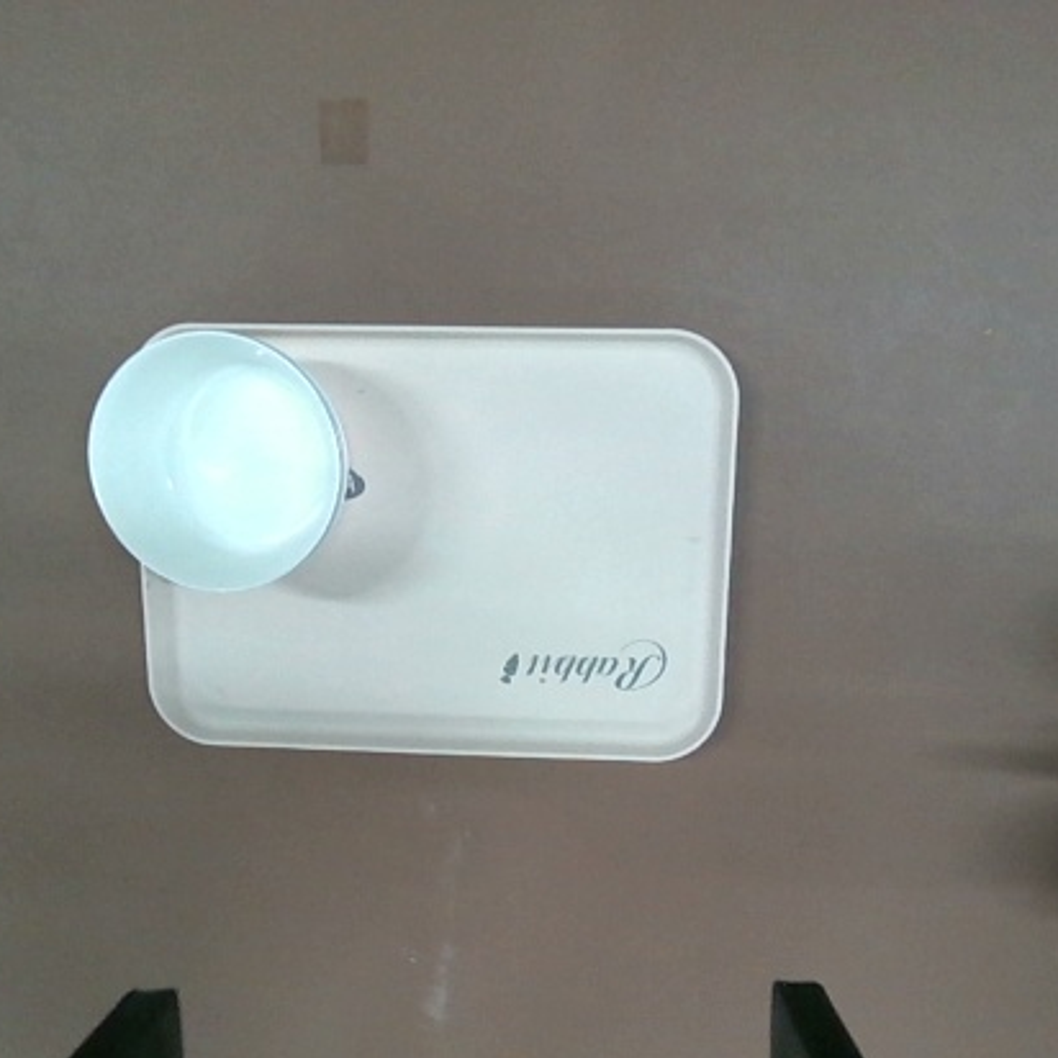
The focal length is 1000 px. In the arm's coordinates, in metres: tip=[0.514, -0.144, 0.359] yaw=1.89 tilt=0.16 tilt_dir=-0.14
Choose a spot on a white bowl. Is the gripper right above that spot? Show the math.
White bowl: at (216, 460)
Spot straight below the gripper: (573, 587)
Gap right in the picture ~ -0.179 m
Gap up in the picture ~ 0.070 m
Picture right, in the arm's axes = (cos(yaw), sin(yaw)) = (cos(1.89), sin(1.89)) = (-0.314, 0.949)
Picture up, in the arm's axes = (-sin(yaw), cos(yaw)) = (-0.949, -0.314)
Move = gap right * picture right + gap up * picture up = -0.179 * (-0.314, 0.949) + 0.070 * (-0.949, -0.314) = (-0.010, -0.192) m
New position = tip + move = (0.514, -0.144) + (-0.010, -0.192) = (0.504, -0.336) m
Length of the move = sqrt((-0.010)**2 + (-0.192)**2) = 0.192 m
Lined up (within 0.02 m)? 0.192 >= 0.02, so no
